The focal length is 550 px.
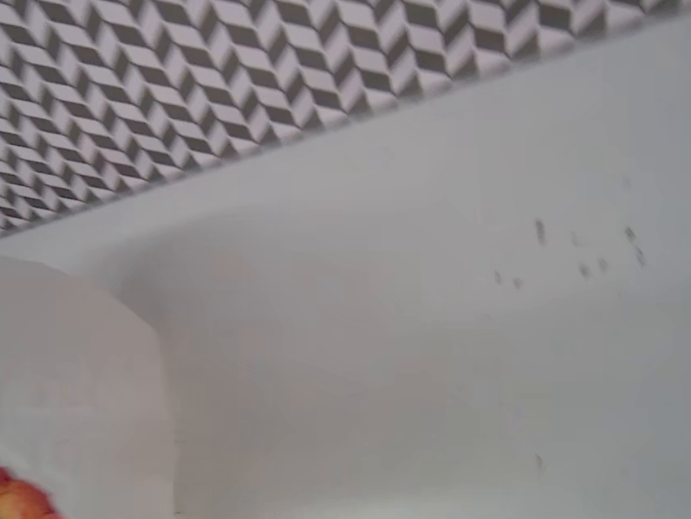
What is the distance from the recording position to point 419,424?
1.128 ft

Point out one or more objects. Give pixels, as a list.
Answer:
- red fruits [24,512]

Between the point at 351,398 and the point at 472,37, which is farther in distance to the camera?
the point at 472,37

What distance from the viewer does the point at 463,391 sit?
0.35 metres

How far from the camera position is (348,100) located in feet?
1.77

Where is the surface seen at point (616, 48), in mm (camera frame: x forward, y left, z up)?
(481, -190, 138)

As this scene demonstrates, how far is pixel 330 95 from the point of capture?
54.5cm

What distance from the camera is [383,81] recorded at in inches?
21.07

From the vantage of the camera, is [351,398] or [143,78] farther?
[143,78]

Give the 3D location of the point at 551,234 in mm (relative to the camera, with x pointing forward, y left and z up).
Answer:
(401, -129, 11)

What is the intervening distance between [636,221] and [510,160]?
0.311 feet

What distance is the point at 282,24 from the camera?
1.651 feet

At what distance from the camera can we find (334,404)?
1.198ft

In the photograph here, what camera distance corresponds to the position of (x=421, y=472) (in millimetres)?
326

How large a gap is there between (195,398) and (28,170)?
36.9 cm

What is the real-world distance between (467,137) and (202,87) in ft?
0.81

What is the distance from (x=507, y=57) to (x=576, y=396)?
0.934 ft
